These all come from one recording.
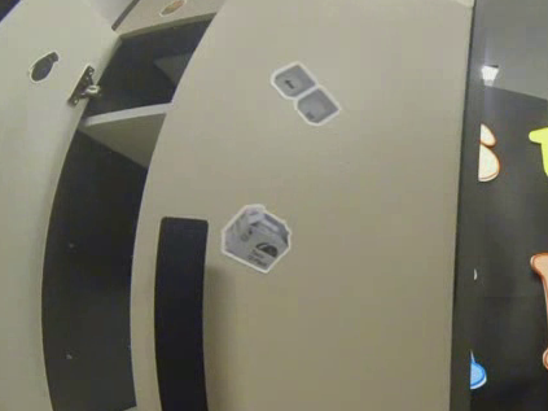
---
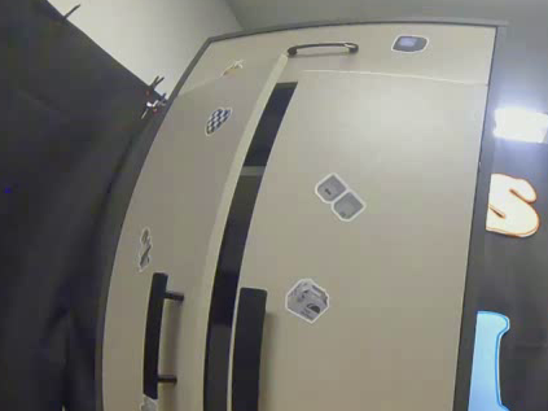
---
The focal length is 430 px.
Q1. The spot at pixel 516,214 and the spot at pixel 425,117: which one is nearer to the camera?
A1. the spot at pixel 425,117

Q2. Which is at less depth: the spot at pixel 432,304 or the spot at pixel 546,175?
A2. the spot at pixel 432,304

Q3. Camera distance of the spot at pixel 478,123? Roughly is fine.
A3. 47cm

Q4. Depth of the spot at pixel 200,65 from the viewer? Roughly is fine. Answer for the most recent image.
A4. 79cm

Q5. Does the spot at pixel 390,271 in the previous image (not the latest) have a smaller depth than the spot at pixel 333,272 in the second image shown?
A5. yes

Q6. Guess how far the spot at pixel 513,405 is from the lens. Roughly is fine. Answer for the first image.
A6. 64cm

